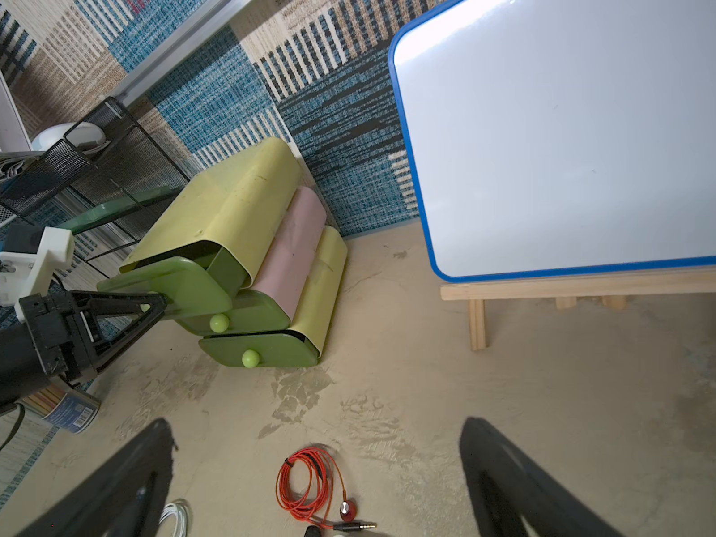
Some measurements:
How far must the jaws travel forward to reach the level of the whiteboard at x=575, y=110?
~170 millimetres.
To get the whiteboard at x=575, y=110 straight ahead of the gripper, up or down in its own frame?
Up.
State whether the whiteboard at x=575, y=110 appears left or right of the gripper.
Right.
